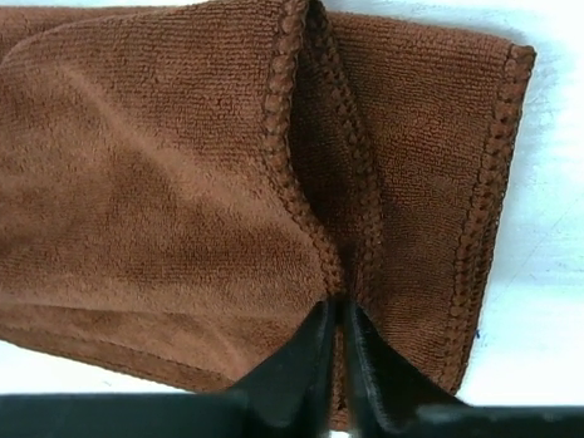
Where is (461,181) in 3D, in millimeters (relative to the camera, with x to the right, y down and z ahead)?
(45, -10, 129)

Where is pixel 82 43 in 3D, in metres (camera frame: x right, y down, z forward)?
(-0.056, -0.047, 0.141)

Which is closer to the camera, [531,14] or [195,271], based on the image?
[531,14]

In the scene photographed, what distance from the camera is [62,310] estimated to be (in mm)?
212

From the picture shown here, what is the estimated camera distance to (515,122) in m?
0.115

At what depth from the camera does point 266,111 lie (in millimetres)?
120

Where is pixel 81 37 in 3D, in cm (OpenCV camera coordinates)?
(-5.6, -4.8, 14.1)

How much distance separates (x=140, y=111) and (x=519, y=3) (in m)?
0.099

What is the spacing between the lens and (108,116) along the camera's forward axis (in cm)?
14.6

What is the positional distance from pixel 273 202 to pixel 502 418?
0.105 metres

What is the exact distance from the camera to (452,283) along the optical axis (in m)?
0.144

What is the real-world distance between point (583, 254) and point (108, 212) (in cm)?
14.7

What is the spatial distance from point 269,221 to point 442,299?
58mm

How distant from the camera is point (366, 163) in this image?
0.136 m

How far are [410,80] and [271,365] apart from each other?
0.077 m

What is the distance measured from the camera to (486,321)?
155mm

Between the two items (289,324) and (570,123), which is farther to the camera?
(289,324)

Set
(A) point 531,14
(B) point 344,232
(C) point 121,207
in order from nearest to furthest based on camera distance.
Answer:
1. (A) point 531,14
2. (B) point 344,232
3. (C) point 121,207

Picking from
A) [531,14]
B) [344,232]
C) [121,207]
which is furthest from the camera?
[121,207]

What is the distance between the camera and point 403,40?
121 mm

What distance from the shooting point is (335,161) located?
0.448 feet

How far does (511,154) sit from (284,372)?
79 mm

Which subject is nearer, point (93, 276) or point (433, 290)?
point (433, 290)
